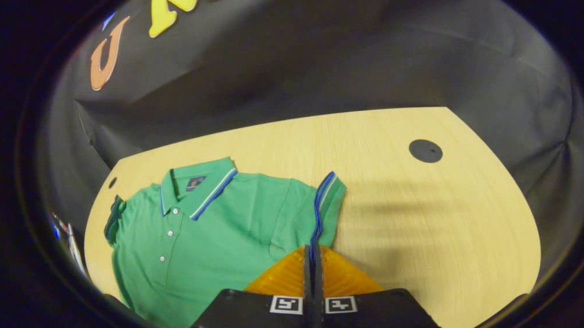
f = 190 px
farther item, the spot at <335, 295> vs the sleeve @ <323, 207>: sleeve @ <323, 207>
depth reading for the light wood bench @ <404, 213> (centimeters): 16.6
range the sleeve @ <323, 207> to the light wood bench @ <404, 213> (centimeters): 9.0
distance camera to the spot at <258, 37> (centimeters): 25.1
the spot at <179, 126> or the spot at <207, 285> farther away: spot at <179, 126>
